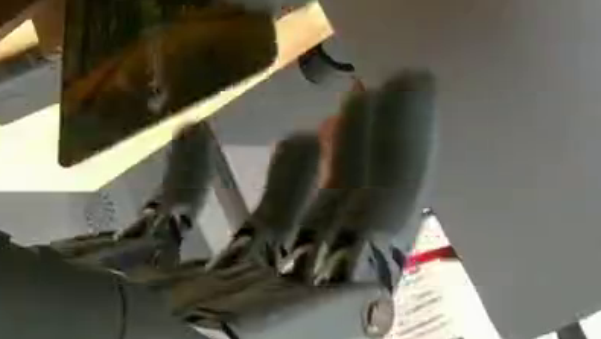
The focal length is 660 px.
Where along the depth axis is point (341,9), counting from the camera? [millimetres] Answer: Roughly 324 mm.
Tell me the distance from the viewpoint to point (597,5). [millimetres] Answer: Looks like 284 mm.
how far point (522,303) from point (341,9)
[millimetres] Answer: Close to 167 mm.
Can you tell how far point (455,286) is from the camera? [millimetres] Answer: It's about 5533 mm away.
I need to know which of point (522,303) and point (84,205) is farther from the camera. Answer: It would be point (84,205).
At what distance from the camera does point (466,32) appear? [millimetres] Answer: Around 305 mm.
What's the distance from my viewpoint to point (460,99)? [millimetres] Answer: It's roughly 311 mm from the lens.
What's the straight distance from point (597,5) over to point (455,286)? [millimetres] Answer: Somewhere around 5484 mm.
